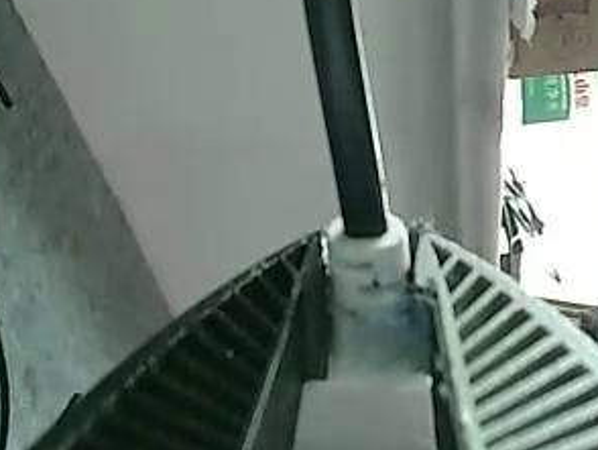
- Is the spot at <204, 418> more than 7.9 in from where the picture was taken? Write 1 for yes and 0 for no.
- 0
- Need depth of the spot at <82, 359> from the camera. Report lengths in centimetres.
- About 54 cm.
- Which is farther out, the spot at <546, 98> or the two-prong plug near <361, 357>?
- The spot at <546, 98>.
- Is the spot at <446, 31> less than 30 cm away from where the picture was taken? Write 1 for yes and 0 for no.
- 0
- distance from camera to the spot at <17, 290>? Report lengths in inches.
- About 18 in.
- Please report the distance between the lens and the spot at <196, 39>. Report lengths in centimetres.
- About 52 cm.
